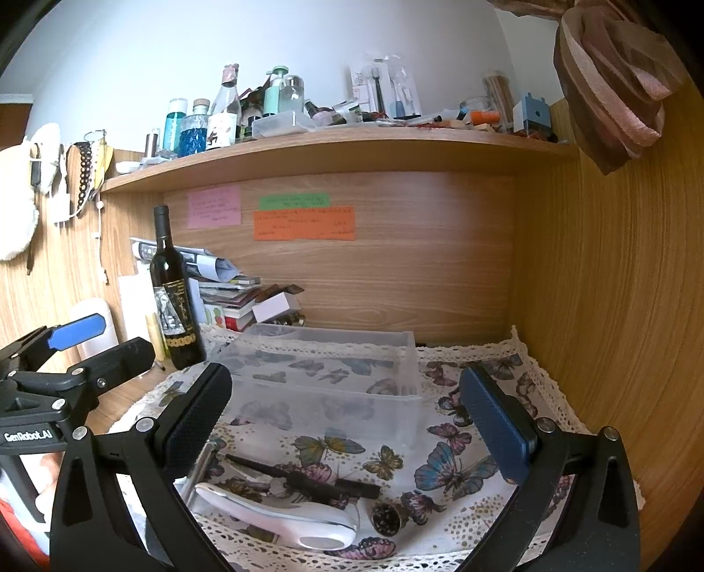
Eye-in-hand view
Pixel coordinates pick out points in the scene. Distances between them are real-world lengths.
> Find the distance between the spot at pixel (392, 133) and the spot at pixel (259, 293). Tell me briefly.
About 37.6 cm apart.
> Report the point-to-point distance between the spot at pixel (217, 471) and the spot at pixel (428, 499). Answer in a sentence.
I get 21.5 cm.
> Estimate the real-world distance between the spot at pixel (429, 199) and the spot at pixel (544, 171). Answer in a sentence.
I get 21.8 cm.
